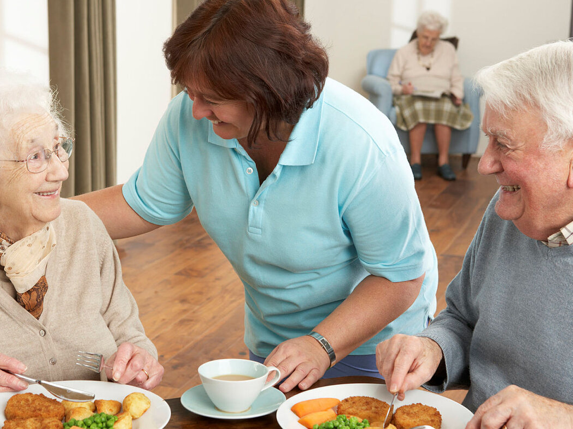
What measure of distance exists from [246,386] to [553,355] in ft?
1.63

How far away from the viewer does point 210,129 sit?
1.52m

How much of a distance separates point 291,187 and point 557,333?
56 centimetres

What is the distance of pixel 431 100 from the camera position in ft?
23.3

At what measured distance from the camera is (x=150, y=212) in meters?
1.69

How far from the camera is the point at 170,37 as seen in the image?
1378 mm

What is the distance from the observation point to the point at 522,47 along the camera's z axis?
7898 mm

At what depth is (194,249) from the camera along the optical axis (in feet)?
15.1

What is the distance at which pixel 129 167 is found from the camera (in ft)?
17.6

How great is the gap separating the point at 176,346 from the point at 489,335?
2.03m

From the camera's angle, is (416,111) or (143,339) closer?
(143,339)

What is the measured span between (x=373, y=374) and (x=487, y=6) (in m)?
7.03

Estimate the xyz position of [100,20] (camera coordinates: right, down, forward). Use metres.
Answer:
(-1.13, -1.18, 4.37)

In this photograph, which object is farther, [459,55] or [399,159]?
[459,55]

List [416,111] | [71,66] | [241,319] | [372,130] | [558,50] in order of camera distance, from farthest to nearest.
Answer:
[416,111]
[71,66]
[241,319]
[372,130]
[558,50]

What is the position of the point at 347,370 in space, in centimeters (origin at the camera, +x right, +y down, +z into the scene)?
(14, 36, 166)

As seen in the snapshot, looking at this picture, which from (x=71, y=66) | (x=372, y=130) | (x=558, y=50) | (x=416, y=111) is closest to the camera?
(x=558, y=50)

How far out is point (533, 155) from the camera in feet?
3.73

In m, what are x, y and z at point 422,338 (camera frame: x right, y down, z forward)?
(0.24, 0.22, 1.29)

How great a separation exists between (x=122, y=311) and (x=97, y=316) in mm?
80

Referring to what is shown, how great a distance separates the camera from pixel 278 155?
1476 mm

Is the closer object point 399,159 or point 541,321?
point 541,321

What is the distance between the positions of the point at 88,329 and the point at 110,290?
124 mm
